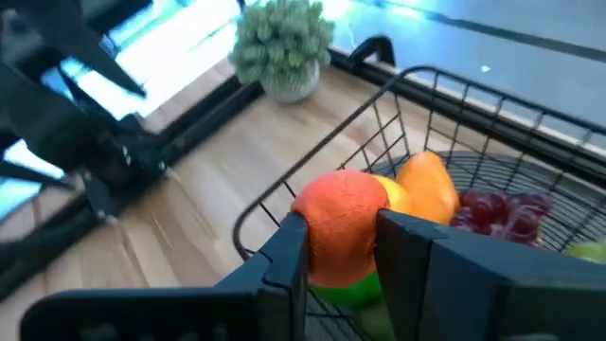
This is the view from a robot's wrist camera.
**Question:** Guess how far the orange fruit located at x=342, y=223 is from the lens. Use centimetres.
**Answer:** 9.3 cm

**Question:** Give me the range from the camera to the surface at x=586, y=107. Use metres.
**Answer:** 1.244 m

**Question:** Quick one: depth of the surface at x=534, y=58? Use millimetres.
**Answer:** 1488 mm

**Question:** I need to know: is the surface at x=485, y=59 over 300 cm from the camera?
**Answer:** No

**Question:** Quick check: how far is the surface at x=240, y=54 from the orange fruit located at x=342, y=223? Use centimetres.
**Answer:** 38.6 cm

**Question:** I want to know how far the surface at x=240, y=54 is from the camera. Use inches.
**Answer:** 16.6 in

